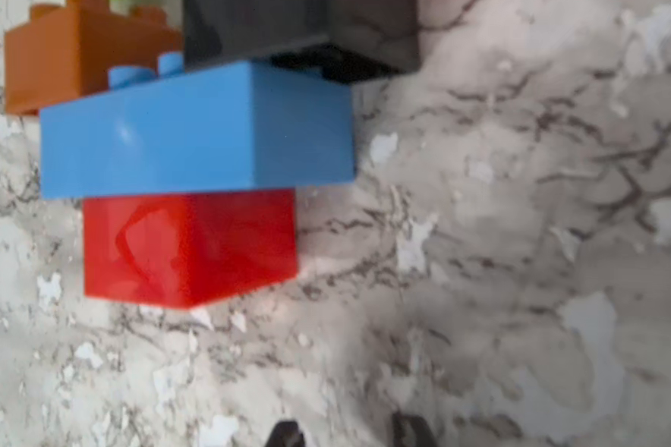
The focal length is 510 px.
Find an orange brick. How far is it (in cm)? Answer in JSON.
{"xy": [75, 39], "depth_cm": 10.7}
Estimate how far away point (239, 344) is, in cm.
12.3
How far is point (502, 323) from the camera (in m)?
0.090
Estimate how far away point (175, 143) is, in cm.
8.9
